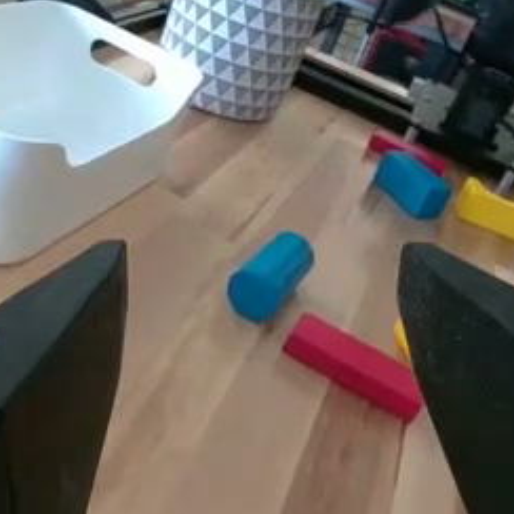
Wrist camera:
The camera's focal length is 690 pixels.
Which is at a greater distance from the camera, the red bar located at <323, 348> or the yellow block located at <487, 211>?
The yellow block
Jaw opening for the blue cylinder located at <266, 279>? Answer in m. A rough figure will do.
About 0.03 metres
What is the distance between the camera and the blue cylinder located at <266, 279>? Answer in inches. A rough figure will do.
About 15 inches
